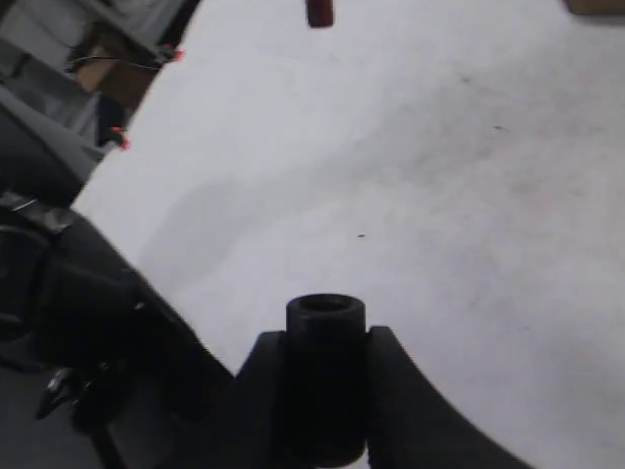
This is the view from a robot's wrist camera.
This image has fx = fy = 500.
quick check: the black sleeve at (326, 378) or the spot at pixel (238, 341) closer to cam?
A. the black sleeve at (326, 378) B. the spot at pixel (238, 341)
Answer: A.
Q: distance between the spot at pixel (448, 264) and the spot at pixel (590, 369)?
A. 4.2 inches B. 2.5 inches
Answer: A.
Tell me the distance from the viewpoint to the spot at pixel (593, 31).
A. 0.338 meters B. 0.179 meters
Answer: A.
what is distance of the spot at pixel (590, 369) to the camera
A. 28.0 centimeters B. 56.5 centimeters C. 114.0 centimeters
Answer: A.
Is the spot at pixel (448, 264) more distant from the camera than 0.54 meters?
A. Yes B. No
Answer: B.
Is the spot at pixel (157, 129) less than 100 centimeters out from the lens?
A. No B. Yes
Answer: B.
